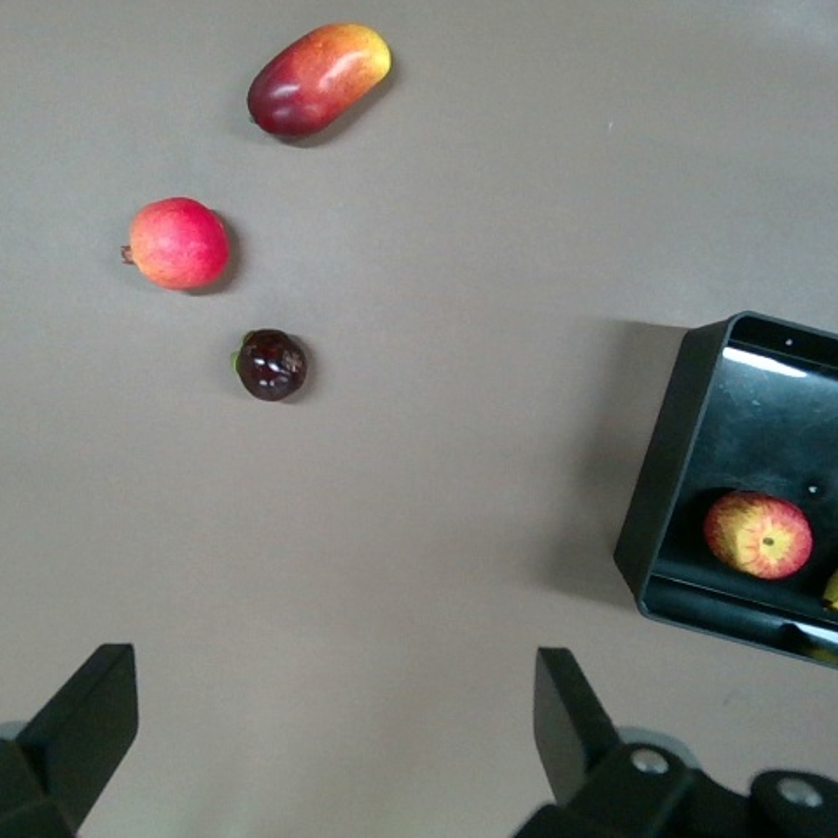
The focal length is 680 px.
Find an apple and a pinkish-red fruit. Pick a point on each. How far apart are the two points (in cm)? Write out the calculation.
Apple: at (758, 533), depth ≈ 53.8 cm
Pinkish-red fruit: at (180, 240), depth ≈ 53.9 cm
Offset across the image ≈ 51.8 cm
Depth offset = 53.9 - 53.8 = 0.1 cm
Straight-line distance = sqrt(offset across the image^2 + depth offset^2) = sqrt(51.8^2 + 0.1^2) = 51.8 cm
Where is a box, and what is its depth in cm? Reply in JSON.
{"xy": [765, 411], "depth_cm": 59.3}
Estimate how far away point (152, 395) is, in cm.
62.2
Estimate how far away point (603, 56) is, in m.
0.566
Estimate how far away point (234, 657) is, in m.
0.649
